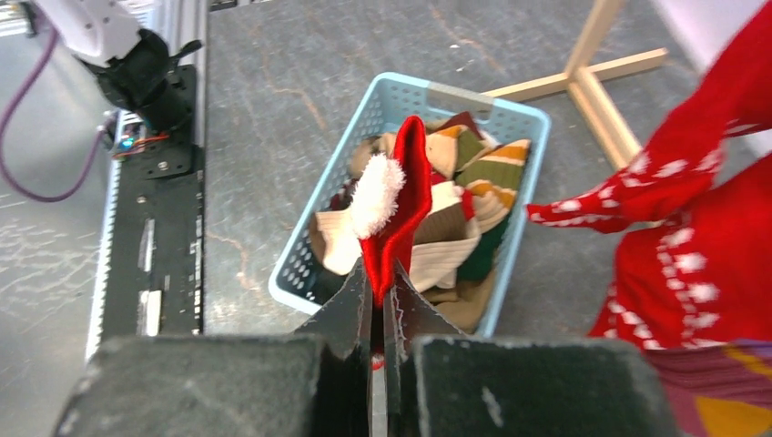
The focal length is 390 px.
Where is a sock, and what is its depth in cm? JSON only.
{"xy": [492, 177], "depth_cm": 44.1}
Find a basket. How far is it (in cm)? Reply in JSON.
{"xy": [401, 96], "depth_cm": 48.8}
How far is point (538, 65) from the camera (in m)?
0.57
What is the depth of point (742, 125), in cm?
16.7
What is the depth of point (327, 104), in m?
0.57
